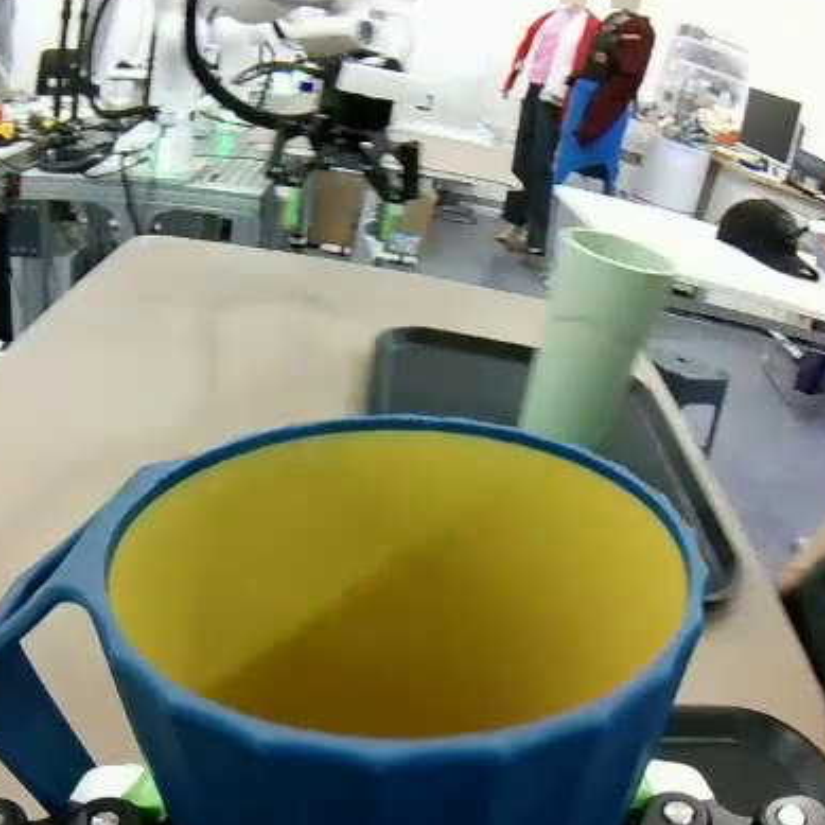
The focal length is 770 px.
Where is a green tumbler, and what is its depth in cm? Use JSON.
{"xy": [609, 285], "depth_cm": 49.7}
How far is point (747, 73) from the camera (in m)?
4.014
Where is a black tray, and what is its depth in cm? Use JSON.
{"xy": [440, 374], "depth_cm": 65.8}
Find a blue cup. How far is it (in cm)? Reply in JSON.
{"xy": [378, 794], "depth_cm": 6.4}
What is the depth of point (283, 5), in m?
0.638
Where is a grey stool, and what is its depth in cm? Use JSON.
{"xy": [694, 384], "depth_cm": 206.6}
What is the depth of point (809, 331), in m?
1.568
